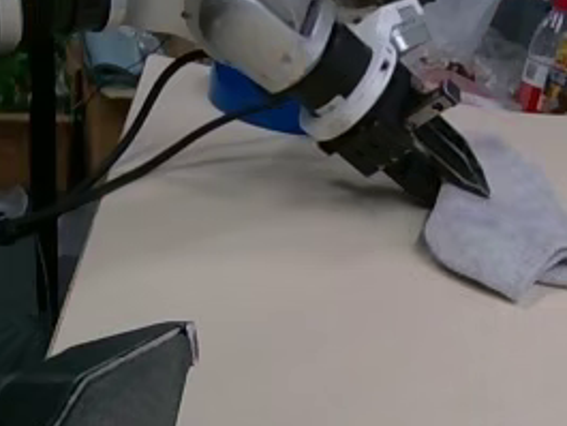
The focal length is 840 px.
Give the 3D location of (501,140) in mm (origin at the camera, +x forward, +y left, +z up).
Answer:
(639, -167, 57)

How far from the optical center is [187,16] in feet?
1.35

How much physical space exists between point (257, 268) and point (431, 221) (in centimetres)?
10.3

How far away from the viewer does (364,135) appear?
441 millimetres

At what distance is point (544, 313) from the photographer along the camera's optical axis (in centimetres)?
39.8

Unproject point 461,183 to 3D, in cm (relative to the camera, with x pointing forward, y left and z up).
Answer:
(47.5, -10.0, 1.7)

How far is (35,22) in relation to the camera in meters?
0.39

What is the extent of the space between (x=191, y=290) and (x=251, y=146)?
7.07 inches

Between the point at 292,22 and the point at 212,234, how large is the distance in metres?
0.11

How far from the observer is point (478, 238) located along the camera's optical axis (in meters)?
0.45

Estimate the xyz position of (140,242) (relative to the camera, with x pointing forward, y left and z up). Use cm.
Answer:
(41.1, 6.5, -1.4)

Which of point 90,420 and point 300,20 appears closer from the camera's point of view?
point 90,420

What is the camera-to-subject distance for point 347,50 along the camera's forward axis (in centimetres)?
42.4

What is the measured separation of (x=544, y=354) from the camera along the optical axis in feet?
1.19

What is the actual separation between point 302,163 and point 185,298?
177 mm

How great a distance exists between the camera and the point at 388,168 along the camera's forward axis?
0.47 m

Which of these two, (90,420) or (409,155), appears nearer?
(90,420)

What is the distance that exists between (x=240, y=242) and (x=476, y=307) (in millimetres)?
119

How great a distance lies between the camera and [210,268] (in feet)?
1.31

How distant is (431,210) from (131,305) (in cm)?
17.5
